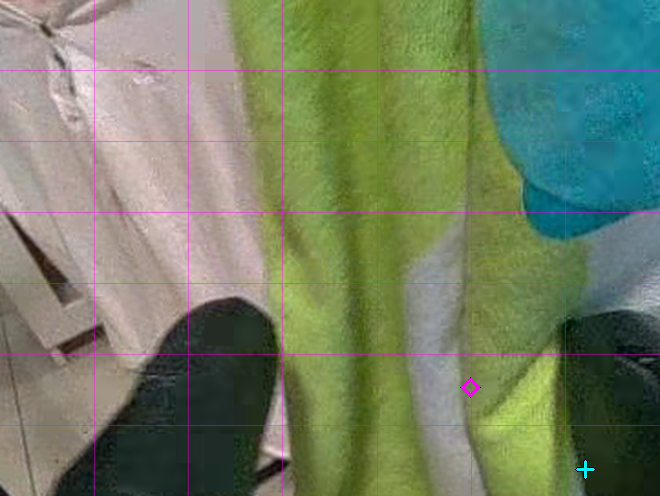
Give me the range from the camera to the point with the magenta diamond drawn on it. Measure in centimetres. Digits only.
9.7

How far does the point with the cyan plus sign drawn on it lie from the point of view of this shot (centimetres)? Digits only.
8.8

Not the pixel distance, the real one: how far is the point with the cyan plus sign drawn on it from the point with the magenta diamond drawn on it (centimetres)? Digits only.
1.8

